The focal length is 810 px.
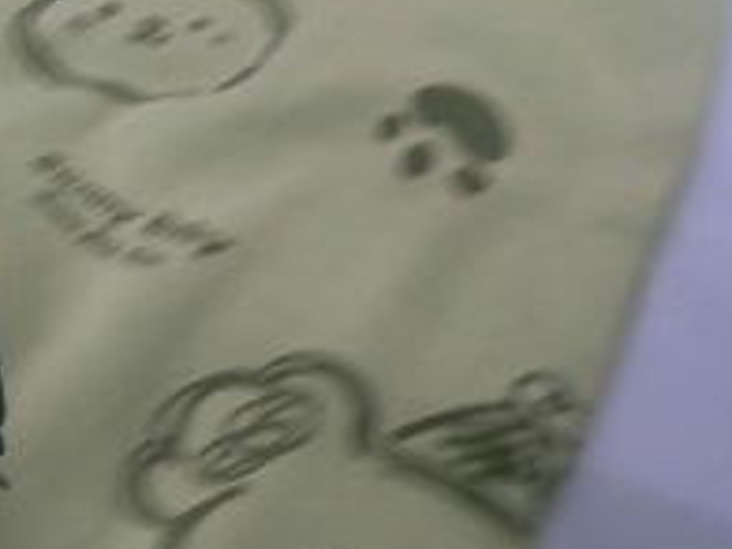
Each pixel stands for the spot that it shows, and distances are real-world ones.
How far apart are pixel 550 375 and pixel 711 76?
0.08m

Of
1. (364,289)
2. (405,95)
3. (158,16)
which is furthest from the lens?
(158,16)

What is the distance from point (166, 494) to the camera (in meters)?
0.14

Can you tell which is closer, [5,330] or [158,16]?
[5,330]

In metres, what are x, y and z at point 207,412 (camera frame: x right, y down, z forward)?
(-0.028, 0.025, 0.144)

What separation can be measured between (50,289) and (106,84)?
0.183 feet

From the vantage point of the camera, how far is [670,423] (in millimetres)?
136

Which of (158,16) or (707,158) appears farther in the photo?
(158,16)

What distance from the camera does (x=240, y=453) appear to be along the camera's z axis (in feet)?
0.46

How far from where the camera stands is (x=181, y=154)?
0.18 m

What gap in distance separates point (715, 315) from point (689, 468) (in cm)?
2.9

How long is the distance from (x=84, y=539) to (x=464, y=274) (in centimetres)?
8.2

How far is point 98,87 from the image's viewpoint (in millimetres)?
189

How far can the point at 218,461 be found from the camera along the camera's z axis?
0.458 ft

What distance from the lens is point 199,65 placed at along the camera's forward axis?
190mm

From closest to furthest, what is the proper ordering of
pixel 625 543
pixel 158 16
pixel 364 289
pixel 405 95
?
pixel 625 543 → pixel 364 289 → pixel 405 95 → pixel 158 16

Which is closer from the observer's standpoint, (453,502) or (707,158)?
(453,502)

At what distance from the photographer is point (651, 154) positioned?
16.3 cm

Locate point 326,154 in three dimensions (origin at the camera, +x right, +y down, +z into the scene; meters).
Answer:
(-0.008, -0.025, 0.172)

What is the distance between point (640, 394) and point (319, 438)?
0.181 ft

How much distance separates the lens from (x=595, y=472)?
0.436ft

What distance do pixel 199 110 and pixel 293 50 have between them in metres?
0.03

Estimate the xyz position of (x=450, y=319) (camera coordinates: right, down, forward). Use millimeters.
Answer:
(15, 8, 149)
